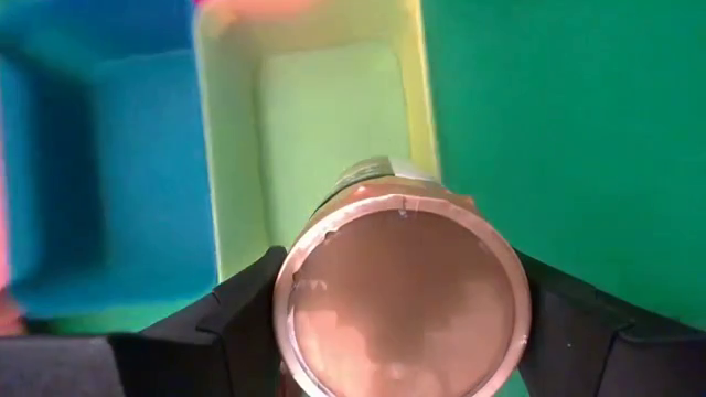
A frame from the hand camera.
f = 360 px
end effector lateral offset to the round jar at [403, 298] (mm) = right by 2
